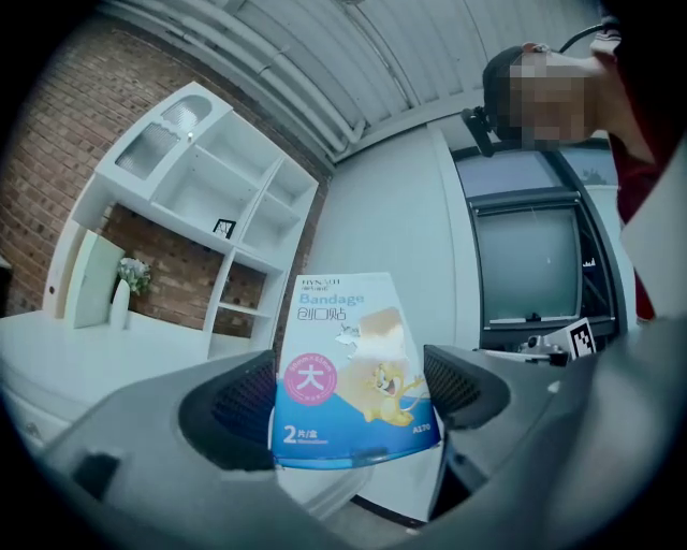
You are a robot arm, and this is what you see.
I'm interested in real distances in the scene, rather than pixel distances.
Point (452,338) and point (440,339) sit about two inches from each other.
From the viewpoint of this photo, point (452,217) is twenty-eight inches away.
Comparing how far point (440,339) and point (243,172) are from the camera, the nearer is point (440,339).
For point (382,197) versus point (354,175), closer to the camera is point (382,197).
